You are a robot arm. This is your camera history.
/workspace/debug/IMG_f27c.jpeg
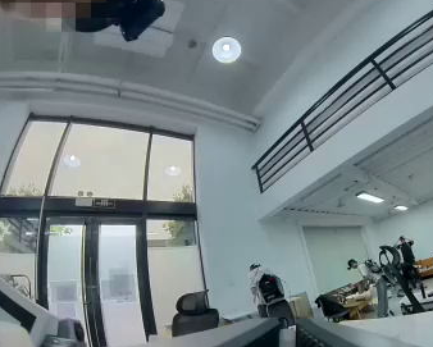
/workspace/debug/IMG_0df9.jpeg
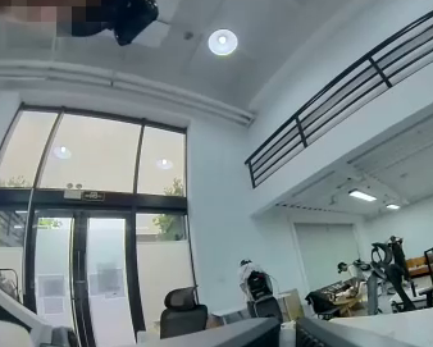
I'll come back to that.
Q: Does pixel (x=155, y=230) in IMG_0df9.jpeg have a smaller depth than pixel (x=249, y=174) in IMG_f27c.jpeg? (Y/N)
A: Y.
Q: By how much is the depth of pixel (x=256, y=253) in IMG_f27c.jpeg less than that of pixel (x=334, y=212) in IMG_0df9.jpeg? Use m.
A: 1.52
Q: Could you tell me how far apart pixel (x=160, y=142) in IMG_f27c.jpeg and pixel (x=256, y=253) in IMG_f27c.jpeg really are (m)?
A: 3.02
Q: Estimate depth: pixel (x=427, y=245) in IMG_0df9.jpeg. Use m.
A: 2.89
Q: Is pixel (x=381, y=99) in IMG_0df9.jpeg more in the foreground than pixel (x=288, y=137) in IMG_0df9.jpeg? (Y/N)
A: Y.
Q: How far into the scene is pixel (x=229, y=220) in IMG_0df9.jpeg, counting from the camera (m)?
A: 3.61
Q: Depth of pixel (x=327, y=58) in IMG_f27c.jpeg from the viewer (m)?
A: 3.03
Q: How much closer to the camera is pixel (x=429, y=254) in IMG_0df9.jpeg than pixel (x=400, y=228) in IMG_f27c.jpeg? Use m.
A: 1.55
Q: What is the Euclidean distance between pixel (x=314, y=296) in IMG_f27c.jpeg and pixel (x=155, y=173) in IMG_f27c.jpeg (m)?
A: 4.12
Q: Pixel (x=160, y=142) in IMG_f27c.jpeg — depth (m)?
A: 4.40
